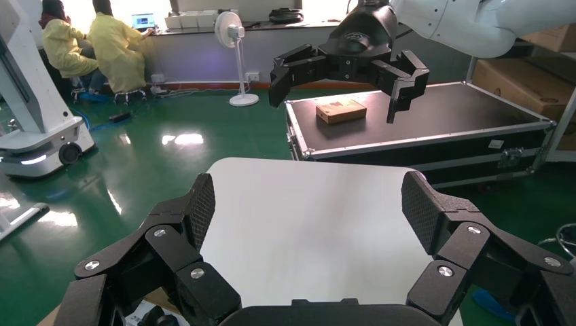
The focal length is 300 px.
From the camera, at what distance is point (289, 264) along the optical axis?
22.08 inches

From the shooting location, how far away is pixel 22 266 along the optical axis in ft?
5.189

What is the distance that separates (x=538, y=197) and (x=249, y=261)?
7.547ft

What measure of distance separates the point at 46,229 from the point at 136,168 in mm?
734

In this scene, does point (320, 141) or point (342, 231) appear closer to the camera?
point (342, 231)

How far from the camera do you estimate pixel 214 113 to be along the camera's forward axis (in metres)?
3.349

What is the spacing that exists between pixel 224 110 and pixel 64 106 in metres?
1.512

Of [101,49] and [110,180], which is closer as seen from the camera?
[110,180]

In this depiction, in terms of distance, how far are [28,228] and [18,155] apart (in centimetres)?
75.0

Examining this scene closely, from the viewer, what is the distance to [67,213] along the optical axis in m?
1.934

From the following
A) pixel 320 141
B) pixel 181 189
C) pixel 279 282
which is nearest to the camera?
pixel 279 282

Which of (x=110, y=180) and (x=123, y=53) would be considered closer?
(x=110, y=180)

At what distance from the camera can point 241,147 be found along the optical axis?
2.732 m

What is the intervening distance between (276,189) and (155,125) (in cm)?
269.3

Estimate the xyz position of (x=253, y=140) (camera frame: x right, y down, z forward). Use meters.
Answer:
(-0.341, -0.246, 2.837)

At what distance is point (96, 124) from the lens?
301.5 cm

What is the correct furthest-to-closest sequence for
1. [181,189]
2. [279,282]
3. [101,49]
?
[101,49], [181,189], [279,282]

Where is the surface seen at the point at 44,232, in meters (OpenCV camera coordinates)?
(-1.491, 0.403, 1.787)

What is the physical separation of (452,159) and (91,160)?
8.798ft

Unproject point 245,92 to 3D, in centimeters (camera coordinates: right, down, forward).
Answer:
(-54.9, -95.0, 376.2)

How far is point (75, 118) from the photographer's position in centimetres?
247.5

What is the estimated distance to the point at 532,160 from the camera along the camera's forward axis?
66.41 inches

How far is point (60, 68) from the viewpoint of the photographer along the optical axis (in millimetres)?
3628
